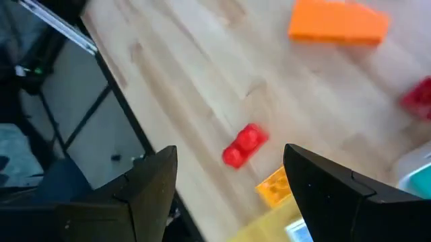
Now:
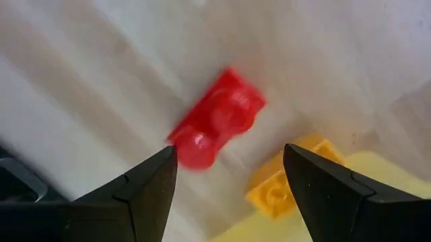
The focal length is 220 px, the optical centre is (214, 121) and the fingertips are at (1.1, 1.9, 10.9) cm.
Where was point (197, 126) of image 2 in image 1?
[234, 145]
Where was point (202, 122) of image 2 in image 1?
[236, 143]
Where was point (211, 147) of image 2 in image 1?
[240, 157]
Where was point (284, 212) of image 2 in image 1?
[277, 202]
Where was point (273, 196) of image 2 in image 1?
[272, 190]
